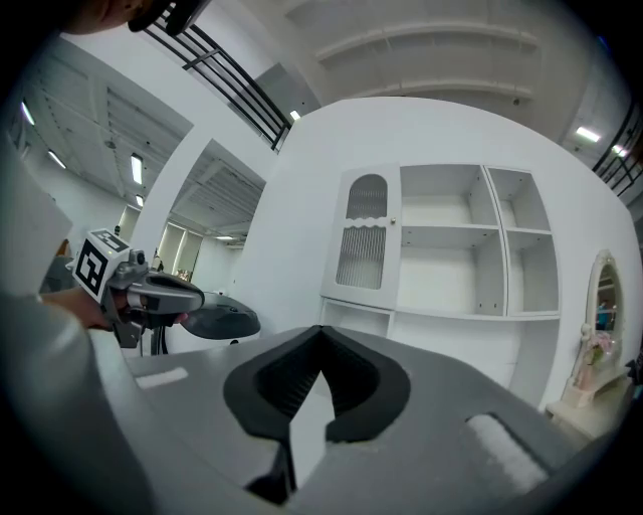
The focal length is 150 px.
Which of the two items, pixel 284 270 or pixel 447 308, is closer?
pixel 447 308

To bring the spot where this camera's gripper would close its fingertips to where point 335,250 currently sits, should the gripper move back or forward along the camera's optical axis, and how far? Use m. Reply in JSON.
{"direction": "forward", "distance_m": 0.524}

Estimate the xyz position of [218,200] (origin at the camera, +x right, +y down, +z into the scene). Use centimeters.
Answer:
(-200.3, -106.2, 252.5)

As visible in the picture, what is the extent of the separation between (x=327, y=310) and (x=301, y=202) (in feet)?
2.872

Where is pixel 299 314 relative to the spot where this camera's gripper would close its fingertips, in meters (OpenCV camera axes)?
(-0.131, 0.316, 0.806)

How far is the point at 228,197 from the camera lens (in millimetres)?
2367

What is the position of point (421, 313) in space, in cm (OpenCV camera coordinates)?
(32.7, 19.0, 43.1)

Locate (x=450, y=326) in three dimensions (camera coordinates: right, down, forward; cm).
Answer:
(57.4, 31.6, 52.3)

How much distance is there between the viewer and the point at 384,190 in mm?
586

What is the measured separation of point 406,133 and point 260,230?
4.828ft

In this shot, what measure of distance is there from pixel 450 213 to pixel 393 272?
0.527 meters

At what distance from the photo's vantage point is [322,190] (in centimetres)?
109.8

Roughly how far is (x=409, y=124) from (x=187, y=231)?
6841 millimetres

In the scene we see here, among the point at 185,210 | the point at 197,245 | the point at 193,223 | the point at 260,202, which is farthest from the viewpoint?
the point at 197,245

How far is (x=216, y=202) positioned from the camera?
8.559 feet

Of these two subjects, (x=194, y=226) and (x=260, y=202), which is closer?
(x=260, y=202)

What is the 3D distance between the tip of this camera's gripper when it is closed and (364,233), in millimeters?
529

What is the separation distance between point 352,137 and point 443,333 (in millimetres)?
1529

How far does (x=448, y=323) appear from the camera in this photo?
20.91 inches

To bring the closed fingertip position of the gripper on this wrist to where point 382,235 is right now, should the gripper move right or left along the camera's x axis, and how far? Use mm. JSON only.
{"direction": "right", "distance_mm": 233}

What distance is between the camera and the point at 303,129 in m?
1.591

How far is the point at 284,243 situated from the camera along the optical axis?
44.83 inches

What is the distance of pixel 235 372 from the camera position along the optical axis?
43 millimetres

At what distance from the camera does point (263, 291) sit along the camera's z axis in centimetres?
112.0

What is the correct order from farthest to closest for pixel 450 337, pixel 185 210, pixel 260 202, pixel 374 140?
pixel 185 210, pixel 260 202, pixel 374 140, pixel 450 337

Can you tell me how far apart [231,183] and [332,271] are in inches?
88.10

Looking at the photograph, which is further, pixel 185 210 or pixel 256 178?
pixel 185 210
